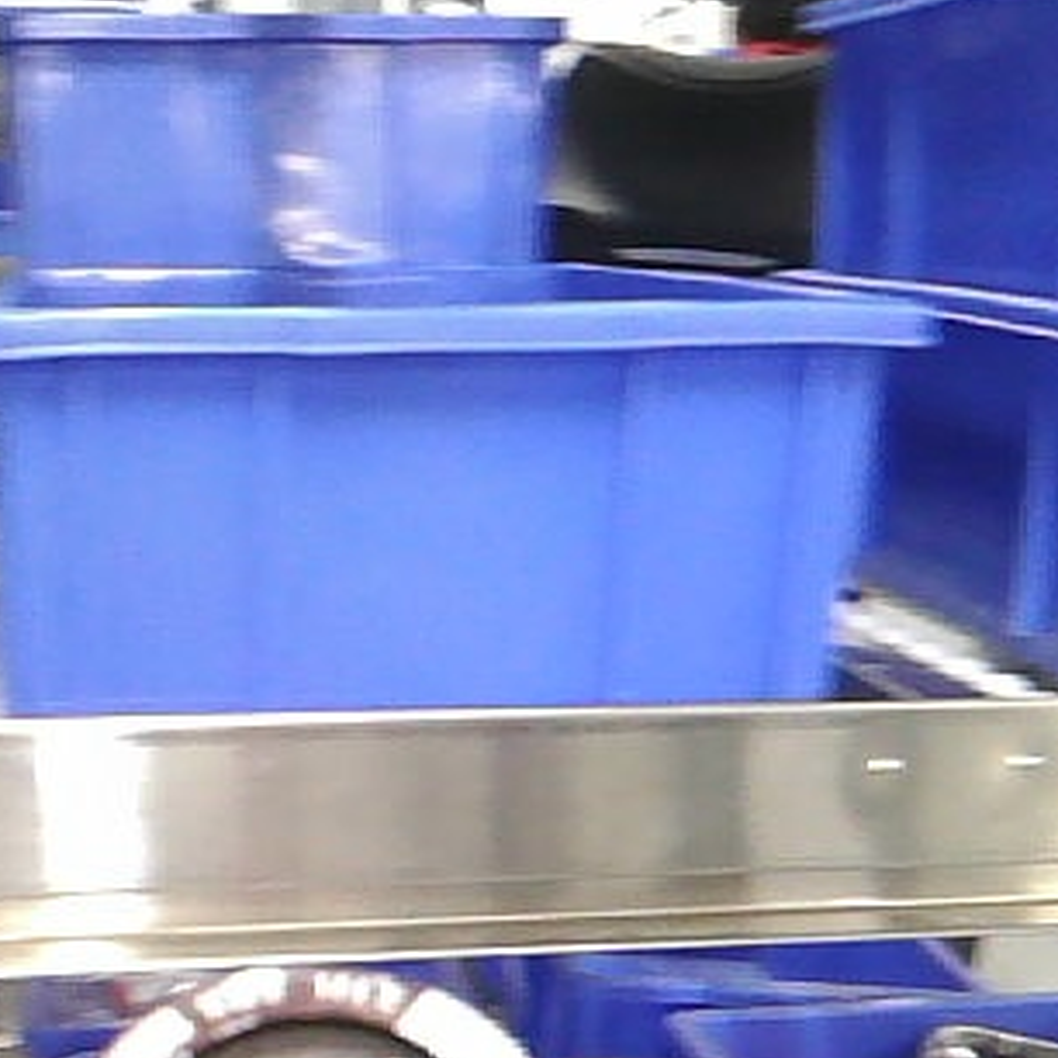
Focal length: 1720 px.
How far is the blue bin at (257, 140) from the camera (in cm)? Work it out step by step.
True size ≈ 35.5 cm
Edge pixels: (12, 140), (544, 140)
Size in pixels = 544 - 12 = 532 px
Distance from the camera = focal length · true size / size in pixels = 1720 · 35.5 / 532 = 114.8 cm
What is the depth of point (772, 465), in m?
0.671
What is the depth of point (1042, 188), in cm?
77.4
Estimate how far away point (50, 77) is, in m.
1.146
